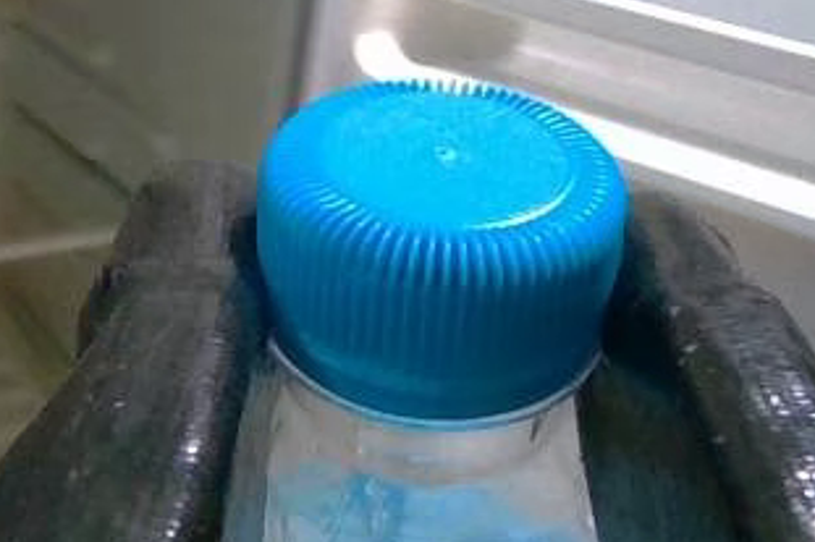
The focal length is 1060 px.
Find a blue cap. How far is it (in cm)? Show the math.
Pixel: (436, 244)
Edges: (256, 233), (615, 269)
Size in the image = sqrt((615 - 256)^2 + (269 - 233)^2) = 361 px
Actual size ≈ 2.8 cm
Distance from the camera = focal length * actual size / size in the image = 1060 * 2.8 / 361 = 8.2 cm
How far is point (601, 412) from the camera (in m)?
0.087
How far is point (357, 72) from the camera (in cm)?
39.1
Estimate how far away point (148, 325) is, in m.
0.071
